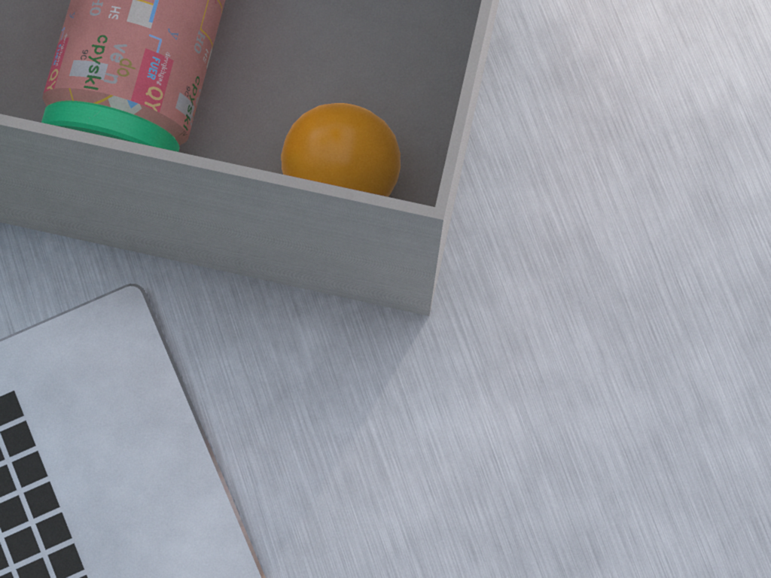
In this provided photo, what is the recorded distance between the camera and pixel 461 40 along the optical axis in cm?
80.1

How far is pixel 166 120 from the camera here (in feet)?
2.370

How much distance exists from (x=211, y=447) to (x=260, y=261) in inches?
4.50

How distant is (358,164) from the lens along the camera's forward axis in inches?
28.23

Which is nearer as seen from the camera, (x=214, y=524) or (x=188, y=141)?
(x=214, y=524)

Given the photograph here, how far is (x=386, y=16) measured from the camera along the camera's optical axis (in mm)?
804

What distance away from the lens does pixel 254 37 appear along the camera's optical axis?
2.631ft

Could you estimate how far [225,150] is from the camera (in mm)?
787

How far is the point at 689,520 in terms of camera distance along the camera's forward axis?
2.434 ft

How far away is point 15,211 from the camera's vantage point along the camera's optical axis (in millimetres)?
740

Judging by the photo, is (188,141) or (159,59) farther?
(188,141)

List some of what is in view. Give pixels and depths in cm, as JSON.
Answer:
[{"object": "jar", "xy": [132, 68], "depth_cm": 71.0}]

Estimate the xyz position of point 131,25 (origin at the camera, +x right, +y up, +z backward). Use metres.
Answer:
(-0.140, 0.146, -0.714)

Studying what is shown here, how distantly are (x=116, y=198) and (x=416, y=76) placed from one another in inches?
9.01

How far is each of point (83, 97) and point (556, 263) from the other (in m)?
0.290

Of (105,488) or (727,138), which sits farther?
(727,138)

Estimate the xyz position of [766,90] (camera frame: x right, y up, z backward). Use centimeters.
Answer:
(23.5, 12.2, -79.6)

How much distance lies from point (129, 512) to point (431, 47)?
33.3 cm
